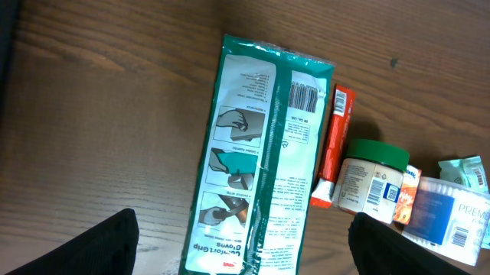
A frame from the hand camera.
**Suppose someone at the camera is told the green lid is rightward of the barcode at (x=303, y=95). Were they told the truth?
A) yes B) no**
A)

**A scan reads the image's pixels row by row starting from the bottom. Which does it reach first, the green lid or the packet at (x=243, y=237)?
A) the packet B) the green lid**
A)

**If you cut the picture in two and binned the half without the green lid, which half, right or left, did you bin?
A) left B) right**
A)

